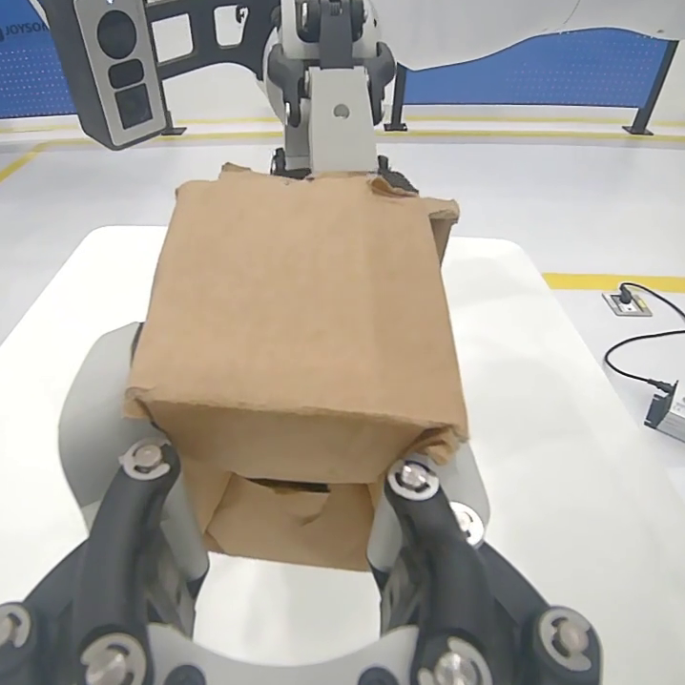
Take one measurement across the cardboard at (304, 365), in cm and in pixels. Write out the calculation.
Physical size ≈ 6.6 cm
Edges: (137, 347), (460, 383)
Size in pixels = √((460 − 137)² + (383 − 347)²) = 325 px
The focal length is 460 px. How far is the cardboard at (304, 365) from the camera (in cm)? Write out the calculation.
Distance from the camera = focal length × physical size / size in pixels = 460 × 6.6 / 325 = 9.3 cm
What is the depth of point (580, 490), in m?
0.334
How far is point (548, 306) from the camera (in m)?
0.507
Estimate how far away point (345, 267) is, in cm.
10.3
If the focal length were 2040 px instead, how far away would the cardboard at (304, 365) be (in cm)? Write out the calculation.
Distance from the camera = focal length × physical size / size in pixels = 2040 × 6.6 / 325 = 41.4 cm
